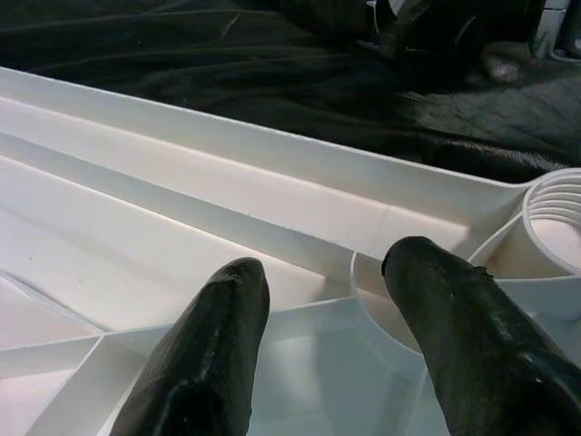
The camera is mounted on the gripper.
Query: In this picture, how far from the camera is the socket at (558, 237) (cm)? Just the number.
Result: 15
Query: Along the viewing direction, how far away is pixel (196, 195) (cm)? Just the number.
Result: 18
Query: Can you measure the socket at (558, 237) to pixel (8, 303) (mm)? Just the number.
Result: 235
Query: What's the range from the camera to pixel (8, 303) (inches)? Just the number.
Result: 6
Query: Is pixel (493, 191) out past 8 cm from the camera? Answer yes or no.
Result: yes
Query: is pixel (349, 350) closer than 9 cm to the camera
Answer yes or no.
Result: no
